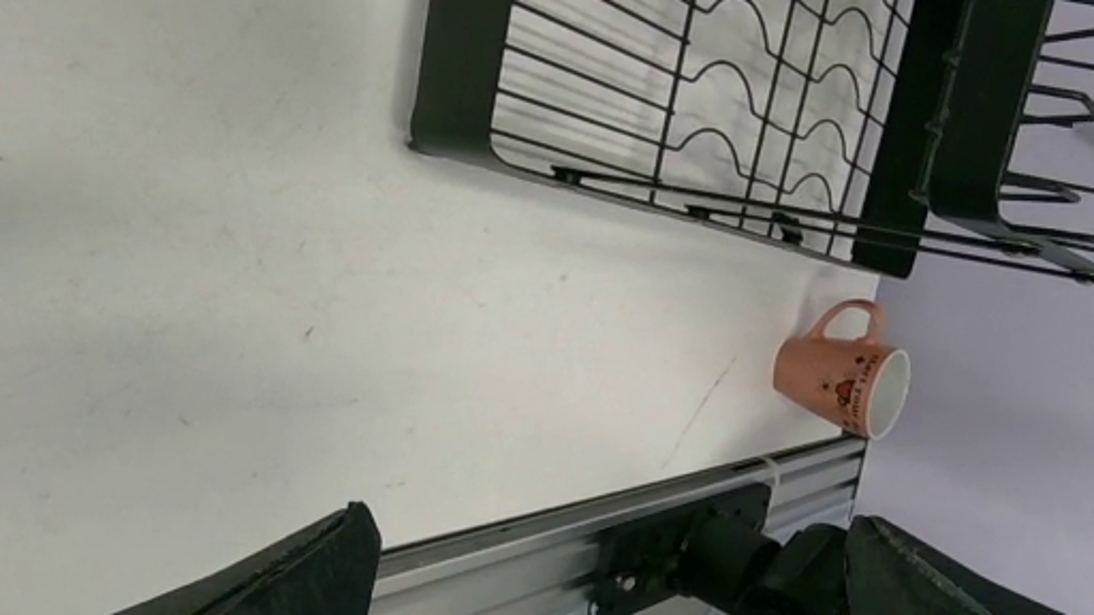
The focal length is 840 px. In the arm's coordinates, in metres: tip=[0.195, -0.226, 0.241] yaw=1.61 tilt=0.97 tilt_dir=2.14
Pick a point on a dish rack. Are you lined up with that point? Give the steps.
Dish rack: pixel (789, 82)
Going straight down, the gripper lands at: (95, 290)
Error right in the picture ≈ 0.393 m
Error up in the picture ≈ 0.051 m
Picture right, in the arm's axes = (cos(yaw), sin(yaw)) = (cos(1.61), sin(1.61)) = (-0.039, 0.999)
Picture up, in the arm's axes = (-sin(yaw), cos(yaw)) = (-0.999, -0.039)
Move = error right · picture right + error up · picture up = 0.393 · (-0.039, 0.999) + 0.051 · (-0.999, -0.039) = (-0.066, 0.391) m
Target = tip + move = (0.195, -0.226) + (-0.066, 0.391) = (0.129, 0.165) m
Length of the move = √((-0.066)² + 0.391²) = 0.397 m
Lined up (within 0.02 m)? 0.397 ≥ 0.02, so no
